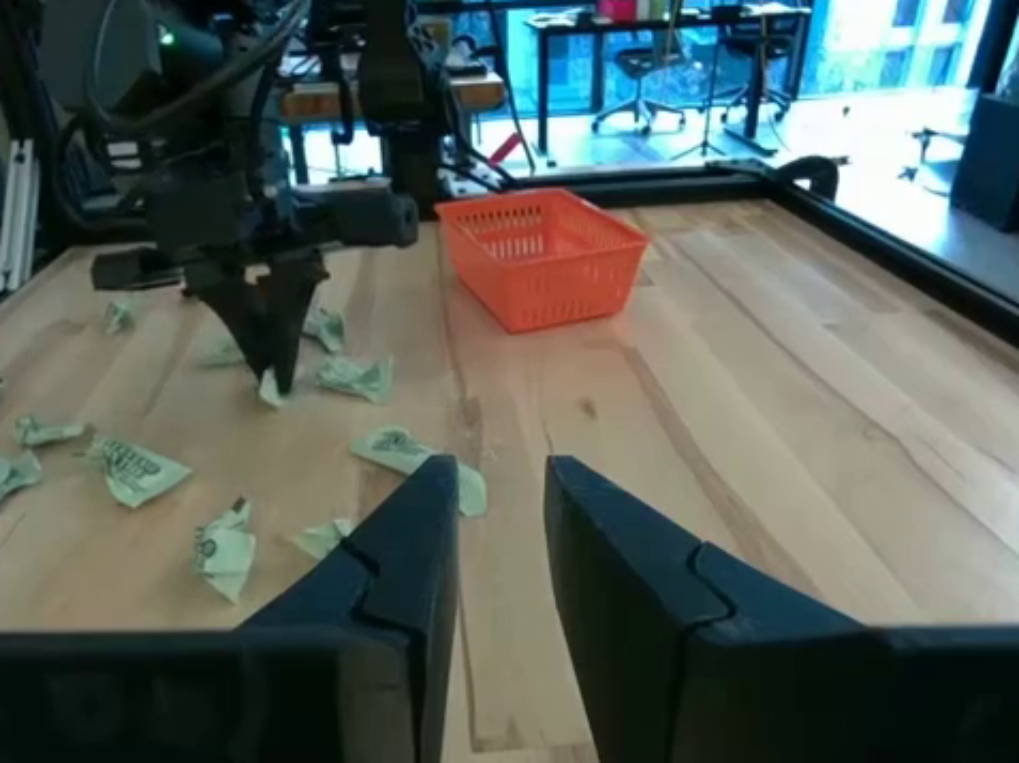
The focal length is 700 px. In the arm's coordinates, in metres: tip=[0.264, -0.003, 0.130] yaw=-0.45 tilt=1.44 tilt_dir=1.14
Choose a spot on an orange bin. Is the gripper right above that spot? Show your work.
Orange bin: pixel (522, 278)
Spot straight below the gripper: below the picture
Error right in the picture ~ 0.026 m
Error up in the picture ~ 0.339 m
Picture right, in the arm's axes = (cos(yaw), sin(yaw)) = (cos(-0.45), sin(-0.45)) = (0.900, -0.435)
Picture up, in the arm's axes = (-sin(yaw), cos(yaw)) = (0.435, 0.900)
Move = error right * picture right + error up * picture up = 0.026 * (0.900, -0.435) + 0.339 * (0.435, 0.900) = (0.171, 0.294) m
Goal = tip + move = (0.264, -0.003) + (0.171, 0.294) = (0.435, 0.291) m
Distance to move = sqrt(0.171**2 + 0.294**2) = 0.340 m
Lined up (within 0.02 m)? 0.340 >= 0.02, so no
